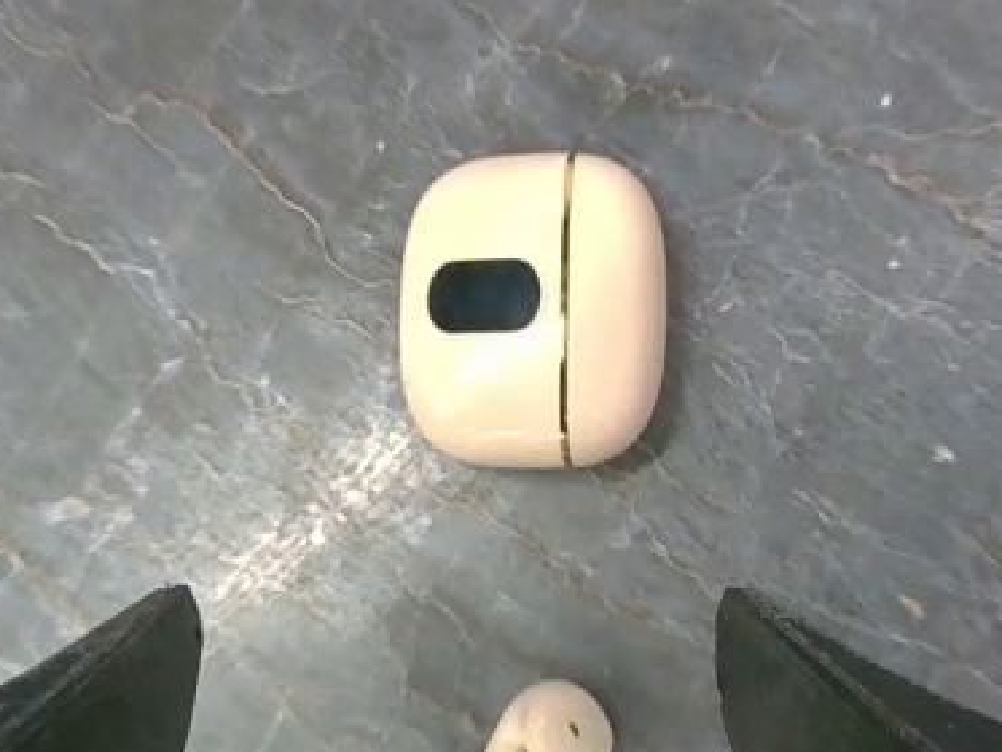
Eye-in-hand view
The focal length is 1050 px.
Does the cream charging case at x=533, y=288 have a width larger than 7.6 centimetres? Answer: no
Not the pixel distance, the real one: how far is the white earbud at x=557, y=723 from the cream charging case at x=533, y=288? (in cm) A rough figure will do. Tell me briefly. Answer: Around 7 centimetres.
Work out how far the white earbud at x=557, y=723 is from the camera's viewpoint. (in cm) A rough figure will do. Tell me briefly. Answer: The depth is 17 centimetres.
